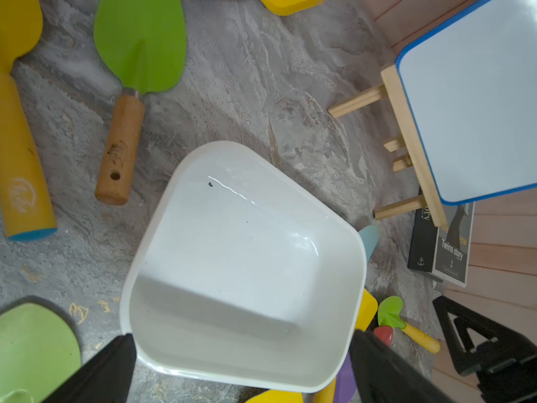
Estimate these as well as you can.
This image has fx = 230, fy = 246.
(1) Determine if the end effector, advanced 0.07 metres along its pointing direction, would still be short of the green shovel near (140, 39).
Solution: yes
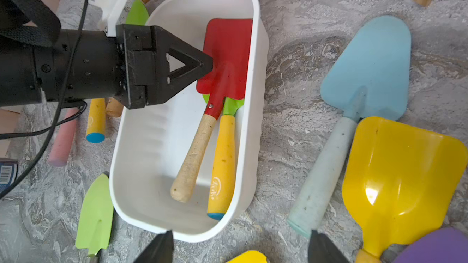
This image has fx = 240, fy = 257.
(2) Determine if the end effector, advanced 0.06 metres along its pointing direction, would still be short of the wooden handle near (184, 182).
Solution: yes
